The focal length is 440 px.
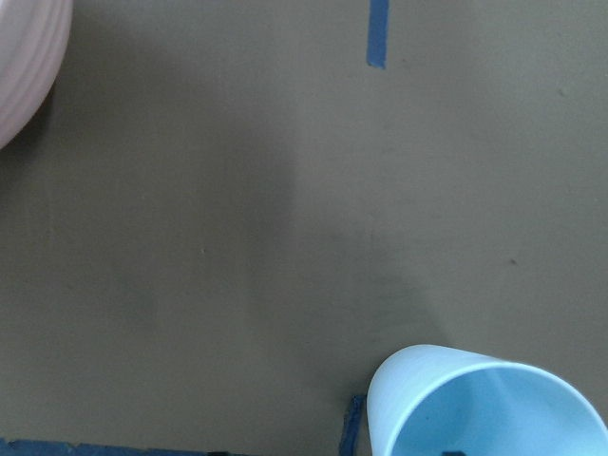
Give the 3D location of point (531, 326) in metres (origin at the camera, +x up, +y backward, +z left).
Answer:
(-0.049, -0.224, -0.115)

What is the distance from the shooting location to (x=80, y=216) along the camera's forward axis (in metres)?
0.219

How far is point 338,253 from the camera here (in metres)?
0.222

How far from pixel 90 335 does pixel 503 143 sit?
0.750 ft

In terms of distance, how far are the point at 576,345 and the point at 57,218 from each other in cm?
26.9

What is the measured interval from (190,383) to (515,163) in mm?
198

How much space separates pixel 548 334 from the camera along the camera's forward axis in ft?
0.735

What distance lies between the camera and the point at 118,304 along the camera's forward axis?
0.715 feet

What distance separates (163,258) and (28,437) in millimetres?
108

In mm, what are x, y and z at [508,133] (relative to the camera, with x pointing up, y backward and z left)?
(50, -228, -105)

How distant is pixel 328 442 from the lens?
0.218m

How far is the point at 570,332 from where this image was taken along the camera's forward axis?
0.224 metres

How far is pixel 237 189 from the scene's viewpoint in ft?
0.729

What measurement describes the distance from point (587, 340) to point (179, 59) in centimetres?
25.2

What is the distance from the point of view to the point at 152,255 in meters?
0.219

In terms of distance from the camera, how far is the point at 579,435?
160 millimetres

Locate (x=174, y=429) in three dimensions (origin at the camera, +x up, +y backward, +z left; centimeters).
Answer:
(-9.8, -21.6, 6.4)

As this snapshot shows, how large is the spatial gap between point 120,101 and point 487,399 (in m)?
0.231
